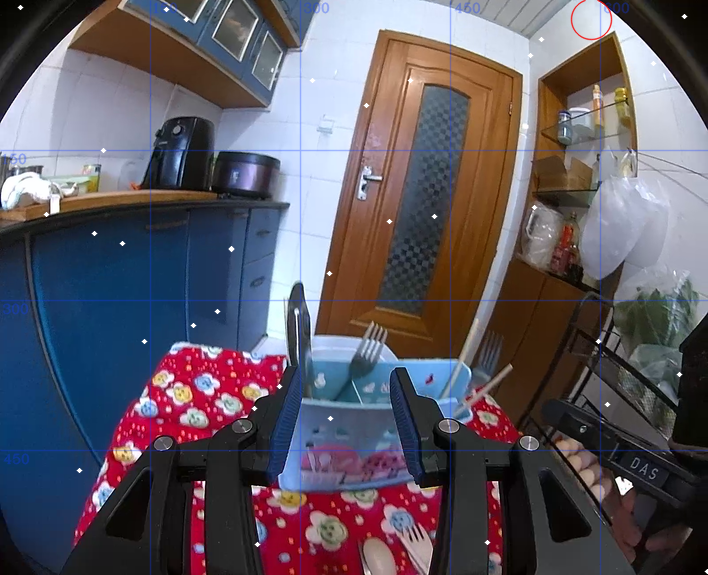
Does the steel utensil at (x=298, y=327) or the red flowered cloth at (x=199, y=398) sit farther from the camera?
red flowered cloth
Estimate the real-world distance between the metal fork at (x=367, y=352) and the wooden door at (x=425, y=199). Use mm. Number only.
1239
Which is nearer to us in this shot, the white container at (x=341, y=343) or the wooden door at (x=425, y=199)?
white container
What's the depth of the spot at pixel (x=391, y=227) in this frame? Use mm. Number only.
1342
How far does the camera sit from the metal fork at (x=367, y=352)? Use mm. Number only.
249
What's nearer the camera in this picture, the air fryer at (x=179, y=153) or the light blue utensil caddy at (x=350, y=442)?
light blue utensil caddy
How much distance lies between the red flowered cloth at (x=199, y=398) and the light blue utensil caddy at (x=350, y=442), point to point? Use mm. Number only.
236
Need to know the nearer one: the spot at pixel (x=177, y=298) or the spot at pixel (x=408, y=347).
spot at pixel (x=177, y=298)
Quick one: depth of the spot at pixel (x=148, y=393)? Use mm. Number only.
290
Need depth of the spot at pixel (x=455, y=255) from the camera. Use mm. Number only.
1353
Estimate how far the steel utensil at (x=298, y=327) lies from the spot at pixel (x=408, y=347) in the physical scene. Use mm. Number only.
1395
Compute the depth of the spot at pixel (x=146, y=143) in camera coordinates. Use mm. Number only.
747
